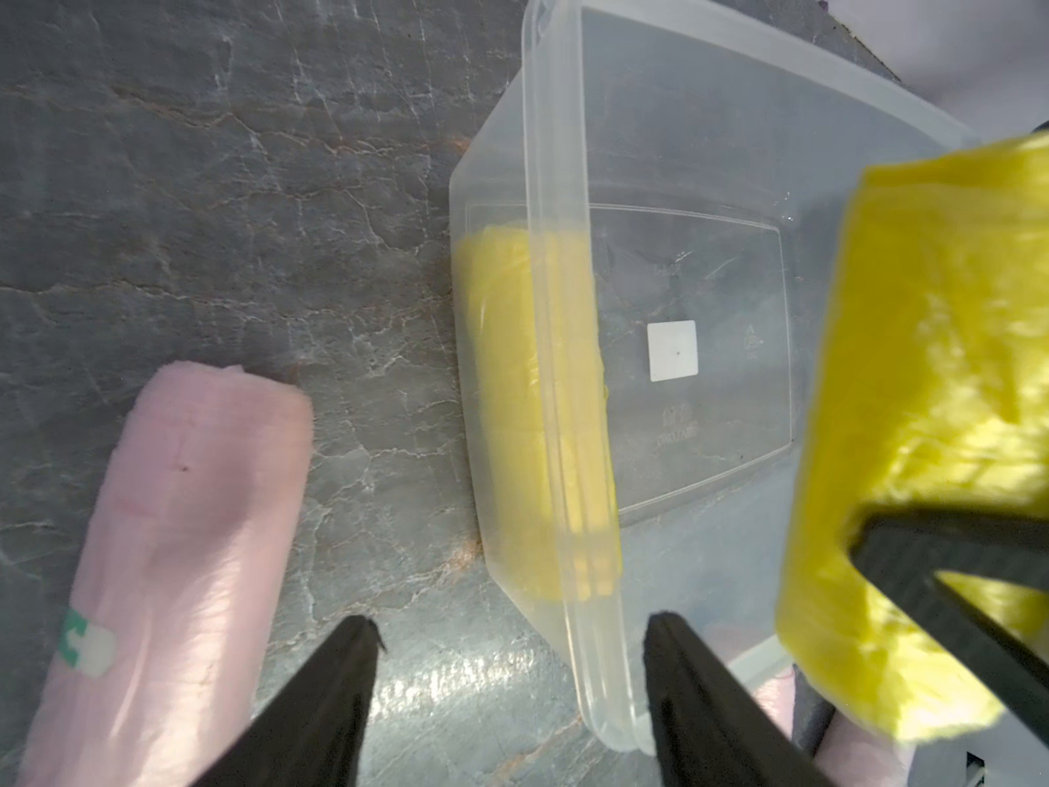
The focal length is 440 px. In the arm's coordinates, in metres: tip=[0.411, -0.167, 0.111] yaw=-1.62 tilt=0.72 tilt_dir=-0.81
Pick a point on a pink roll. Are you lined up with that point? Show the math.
Pink roll: pixel (146, 706)
Where the gripper would land if lowered straight down: (379, 530)
Gap right in the picture ≈ -0.066 m
Gap up in the picture ≈ -0.018 m
Picture right, in the arm's axes = (cos(yaw), sin(yaw)) = (cos(-1.62), sin(-1.62)) = (-0.049, -0.999)
Picture up, in the arm's axes = (-sin(yaw), cos(yaw)) = (0.999, -0.049)
Move = gap right × picture right + gap up × picture up = -0.066 × (-0.049, -0.999) + (-0.018) × (0.999, -0.049) = (-0.015, 0.067) m
New position = tip + move = (0.411, -0.167) + (-0.015, 0.067) = (0.396, -0.100) m
Length of the move = √((-0.015)² + 0.067²) = 0.069 m
Lined up (within 0.02 m)? 0.069 ≥ 0.02, so no
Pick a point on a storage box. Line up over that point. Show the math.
Storage box: pixel (653, 211)
Where the gripper would land if lowered straight down: (379, 530)
Gap right in the picture ≈ 0.153 m
Gap up in the picture ≈ 0.149 m
Picture right, in the arm's axes = (cos(yaw), sin(yaw)) = (cos(-1.62), sin(-1.62)) = (-0.049, -0.999)
Picture up, in the arm's axes = (-sin(yaw), cos(yaw)) = (0.999, -0.049)
Move = gap right × picture right + gap up × picture up = 0.153 × (-0.049, -0.999) + 0.149 × (0.999, -0.049) = (0.141, -0.160) m
New position = tip + move = (0.411, -0.167) + (0.141, -0.160) = (0.552, -0.327) m
Length of the move = √(0.141² + (-0.160)²) = 0.213 m
Already lined up (within 0.02 m)? 0.213 ≥ 0.02, so no
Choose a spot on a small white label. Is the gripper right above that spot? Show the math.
Small white label: pixel (671, 337)
Where the gripper would land if lowered straight down: (379, 530)
Gap right in the picture ≈ 0.167 m
Gap up in the picture ≈ 0.082 m
Picture right, in the arm's axes = (cos(yaw), sin(yaw)) = (cos(-1.62), sin(-1.62)) = (-0.049, -0.999)
Picture up, in the arm's axes = (-sin(yaw), cos(yaw)) = (0.999, -0.049)
Move = gap right × picture right + gap up × picture up = 0.167 × (-0.049, -0.999) + 0.082 × (0.999, -0.049) = (0.074, -0.171) m
New position = tip + move = (0.411, -0.167) + (0.074, -0.171) = (0.485, -0.338) m
Length of the move = √(0.074² + (-0.171)²) = 0.186 m
Lined up (within 0.02 m)? 0.186 ≥ 0.02, so no
